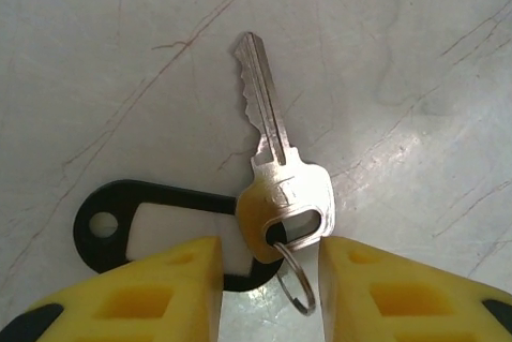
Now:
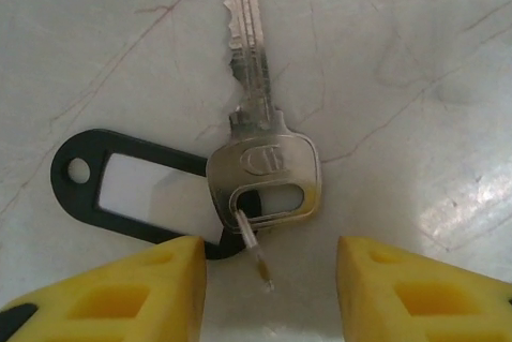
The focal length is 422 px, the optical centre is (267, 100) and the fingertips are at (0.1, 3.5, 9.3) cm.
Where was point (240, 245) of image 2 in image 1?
[269, 274]
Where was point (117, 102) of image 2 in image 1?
[137, 139]
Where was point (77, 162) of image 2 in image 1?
[101, 216]
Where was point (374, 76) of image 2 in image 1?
[373, 97]
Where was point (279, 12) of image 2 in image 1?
[292, 44]
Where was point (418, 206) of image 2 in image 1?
[410, 205]
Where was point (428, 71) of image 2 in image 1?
[416, 90]
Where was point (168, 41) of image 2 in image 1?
[188, 75]
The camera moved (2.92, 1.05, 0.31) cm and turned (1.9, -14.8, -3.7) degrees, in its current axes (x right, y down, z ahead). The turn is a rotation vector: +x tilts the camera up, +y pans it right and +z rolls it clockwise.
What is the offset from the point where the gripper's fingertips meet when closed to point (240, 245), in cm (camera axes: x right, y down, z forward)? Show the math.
In image 1: (269, 274)
Lens distortion: small
Corrected for the turn = (269, 274) rotated by (-1.9, 14.8, 3.7) degrees = (369, 300)
Shift in x = 369 - 240 = 129 px
Pixels from centre = 369 - 267 = 102 px
Depth = (focal length * move right - pixels from centre * move ahead) / shift = (422 * 2.92 - 102 * 0.31) / 129 = (1232.24 - 31.62) / 129 = 1200.62 / 129 = 9.3 cm
Right of the camera = (x - centre x) * depth / focal length = (240 - 267) * 9.3 / 422 = -0.6 cm
Down from the camera = (y - centre y) * depth / focal length = (245 - 100) * 9.3 / 422 = 3.2 cm
Offset = (right, down, depth) - fingertips = (-0.6, 3.2, 9.3) - (0.1, 3.5, 9.3) = (-0.7, -0.3, 0.0) cm
Would the fingertips close on that exact spot? yes
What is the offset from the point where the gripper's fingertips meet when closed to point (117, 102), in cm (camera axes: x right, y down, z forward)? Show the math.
In image 1: (137, 139)
Lens distortion: small
Corrected for the turn = (137, 139) rotated by (-1.9, 14.8, 3.7) degrees = (247, 146)
Shift in x = 247 - 117 = 130 px
Pixels from centre = 247 - 267 = -20 px
Depth = (focal length * move right - pixels from centre * move ahead) / shift = (422 * 2.92 - (-20) * 0.31) / 130 = (1232.24 - (-6.2)) / 130 = 1238.44 / 130 = 9.5 cm
Right of the camera = (x - centre x) * depth / focal length = (117 - 267) * 9.5 / 422 = -3.4 cm
Down from the camera = (y - centre y) * depth / focal length = (102 - 100) * 9.5 / 422 = 0.0 cm
Offset = (right, down, depth) - fingertips = (-3.4, 0.0, 9.5) - (0.1, 3.5, 9.3) = (-3.5, -3.5, 0.2) cm
Would the fingertips close on that exact spot? no
